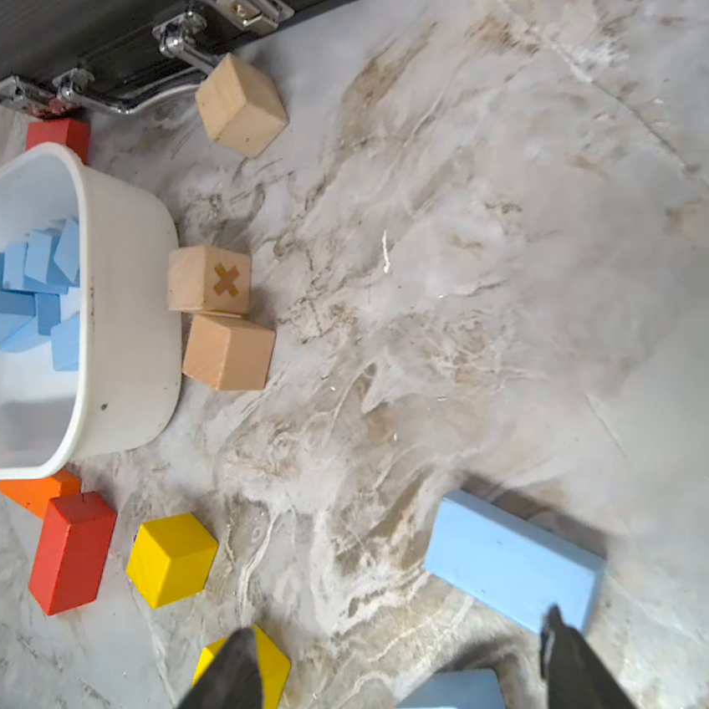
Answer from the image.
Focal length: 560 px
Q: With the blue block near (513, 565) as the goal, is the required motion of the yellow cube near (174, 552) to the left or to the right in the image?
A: right
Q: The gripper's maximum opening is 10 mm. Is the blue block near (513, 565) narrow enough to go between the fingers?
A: no
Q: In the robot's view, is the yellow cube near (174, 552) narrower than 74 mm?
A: yes
